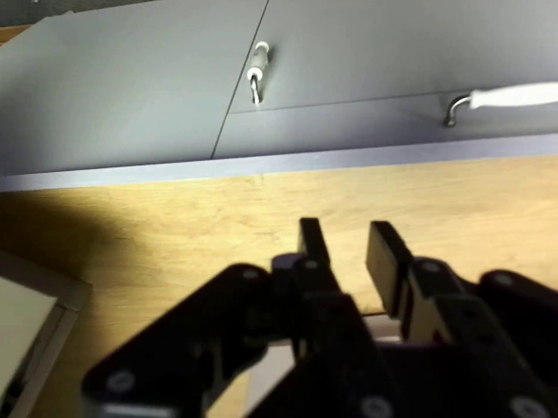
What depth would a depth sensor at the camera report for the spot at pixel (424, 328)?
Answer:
118 millimetres.
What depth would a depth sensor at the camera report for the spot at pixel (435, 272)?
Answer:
129 millimetres.
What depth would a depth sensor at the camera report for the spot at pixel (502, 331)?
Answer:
95 millimetres.
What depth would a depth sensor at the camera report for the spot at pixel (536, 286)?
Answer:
122 millimetres.
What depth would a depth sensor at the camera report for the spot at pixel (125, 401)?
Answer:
77 millimetres.
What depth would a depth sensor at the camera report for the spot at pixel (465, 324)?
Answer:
96 millimetres.
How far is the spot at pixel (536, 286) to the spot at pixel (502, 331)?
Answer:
36 millimetres.
